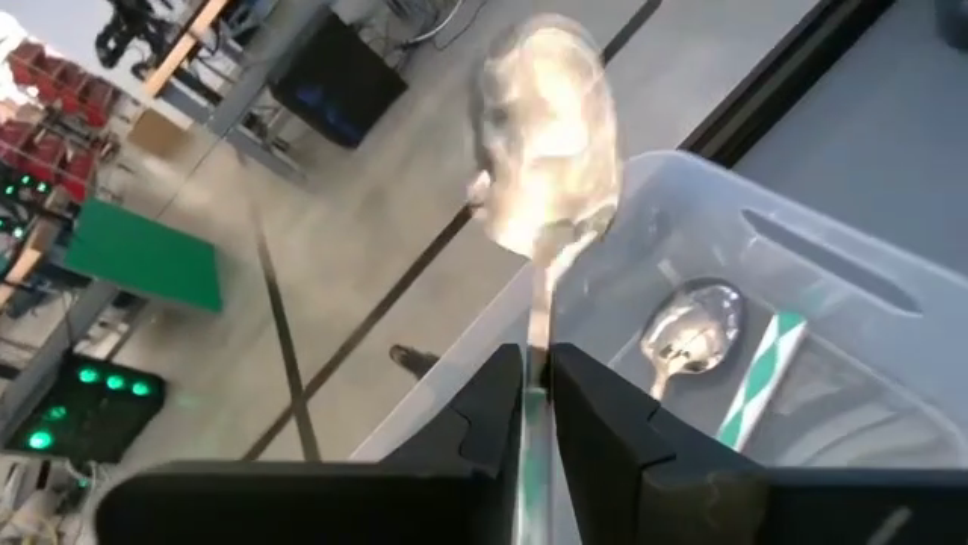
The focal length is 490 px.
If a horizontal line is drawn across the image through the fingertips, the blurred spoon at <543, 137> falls above it.
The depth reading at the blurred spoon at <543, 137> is 107 mm.
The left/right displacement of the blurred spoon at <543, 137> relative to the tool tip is 2 mm right.
